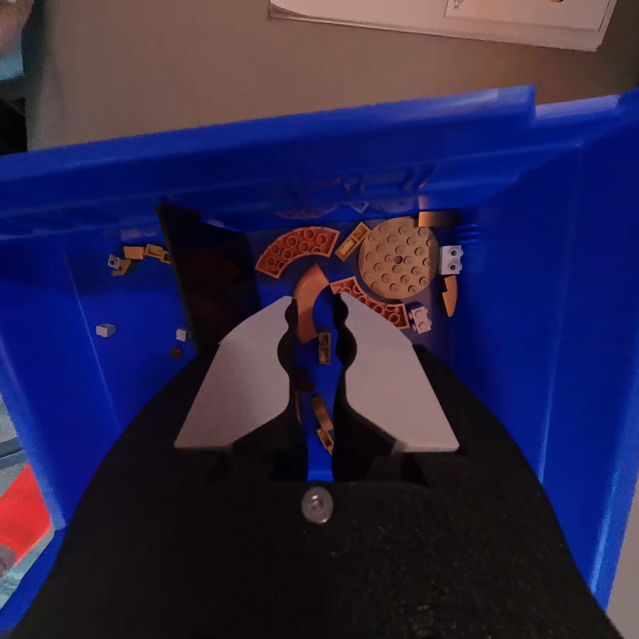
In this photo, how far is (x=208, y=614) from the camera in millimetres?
38

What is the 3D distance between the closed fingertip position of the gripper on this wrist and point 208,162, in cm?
8.1

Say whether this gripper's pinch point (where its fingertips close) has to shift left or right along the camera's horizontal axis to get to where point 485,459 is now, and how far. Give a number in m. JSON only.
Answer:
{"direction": "right", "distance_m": 0.039}

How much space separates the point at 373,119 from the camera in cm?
6.4

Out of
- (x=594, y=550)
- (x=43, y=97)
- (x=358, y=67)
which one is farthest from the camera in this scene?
(x=43, y=97)

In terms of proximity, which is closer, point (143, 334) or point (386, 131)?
point (386, 131)

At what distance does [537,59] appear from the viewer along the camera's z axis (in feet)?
0.47

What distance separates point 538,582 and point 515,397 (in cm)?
9.7

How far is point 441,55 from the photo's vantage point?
5.83 inches

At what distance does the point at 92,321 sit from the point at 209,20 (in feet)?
0.69

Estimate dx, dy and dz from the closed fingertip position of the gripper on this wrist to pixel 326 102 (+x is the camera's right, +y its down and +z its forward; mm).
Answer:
(6, -119, 17)

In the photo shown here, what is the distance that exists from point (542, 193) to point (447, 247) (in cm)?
5.7

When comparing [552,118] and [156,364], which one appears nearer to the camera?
[552,118]

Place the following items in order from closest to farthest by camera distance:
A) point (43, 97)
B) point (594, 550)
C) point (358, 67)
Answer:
point (594, 550)
point (358, 67)
point (43, 97)

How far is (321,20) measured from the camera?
152 mm

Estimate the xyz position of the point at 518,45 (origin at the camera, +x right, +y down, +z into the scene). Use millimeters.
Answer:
(106, -146, 143)

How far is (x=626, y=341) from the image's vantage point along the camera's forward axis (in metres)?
0.07

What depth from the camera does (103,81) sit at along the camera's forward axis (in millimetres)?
173

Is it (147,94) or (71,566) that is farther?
(147,94)

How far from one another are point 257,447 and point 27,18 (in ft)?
0.97

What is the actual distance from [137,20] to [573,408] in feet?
0.98

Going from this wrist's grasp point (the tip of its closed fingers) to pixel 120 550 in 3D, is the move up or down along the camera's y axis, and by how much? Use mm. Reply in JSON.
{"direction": "down", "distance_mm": 48}

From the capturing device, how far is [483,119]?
0.208 ft

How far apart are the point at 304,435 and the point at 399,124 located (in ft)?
0.63

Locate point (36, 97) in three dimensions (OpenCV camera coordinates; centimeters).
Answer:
(-19.1, -15.0, 18.1)

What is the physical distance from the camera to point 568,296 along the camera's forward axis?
90 millimetres

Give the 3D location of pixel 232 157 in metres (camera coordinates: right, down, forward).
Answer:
(-0.024, -0.044, 0.073)
